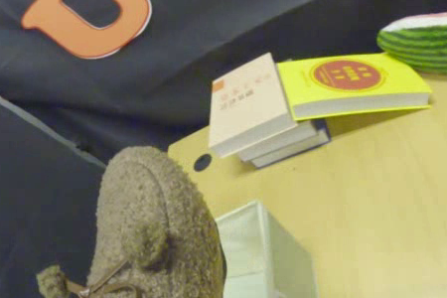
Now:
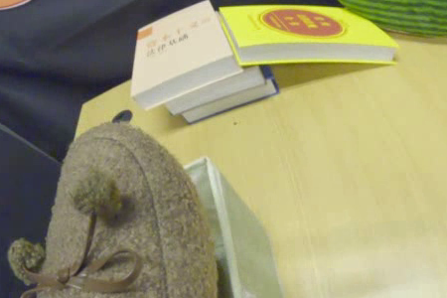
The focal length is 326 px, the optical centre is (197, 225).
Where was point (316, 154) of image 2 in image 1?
[358, 194]
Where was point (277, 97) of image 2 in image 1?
[328, 145]
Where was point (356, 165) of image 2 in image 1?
[389, 203]
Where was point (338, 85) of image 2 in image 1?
[379, 132]
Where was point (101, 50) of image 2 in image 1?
[181, 97]
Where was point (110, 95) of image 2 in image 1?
[192, 140]
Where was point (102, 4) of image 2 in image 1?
[180, 58]
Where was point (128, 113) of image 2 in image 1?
[208, 158]
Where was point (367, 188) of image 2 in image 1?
[396, 222]
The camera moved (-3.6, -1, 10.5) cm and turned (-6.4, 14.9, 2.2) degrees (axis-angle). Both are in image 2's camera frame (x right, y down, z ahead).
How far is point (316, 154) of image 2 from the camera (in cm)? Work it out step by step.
Same point in image 1: (358, 194)
Lens distortion: too large to triangulate
Estimated depth: about 40.6 cm
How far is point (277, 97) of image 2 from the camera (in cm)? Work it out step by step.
Same point in image 1: (328, 145)
Lens distortion: too large to triangulate
Estimated depth: about 46.6 cm
